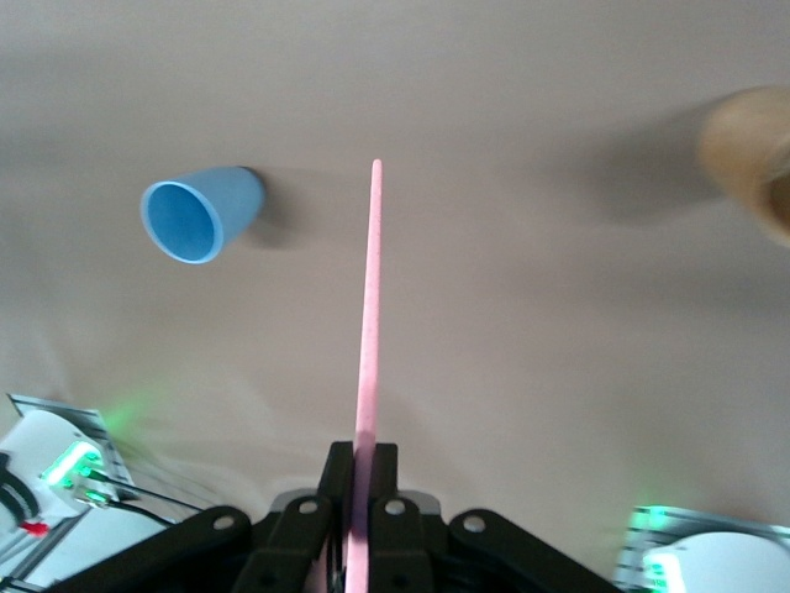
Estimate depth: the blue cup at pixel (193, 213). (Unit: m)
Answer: 0.49 m, roughly.
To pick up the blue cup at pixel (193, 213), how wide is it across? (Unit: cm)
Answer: roughly 8 cm
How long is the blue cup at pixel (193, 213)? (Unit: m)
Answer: Roughly 0.12 m.
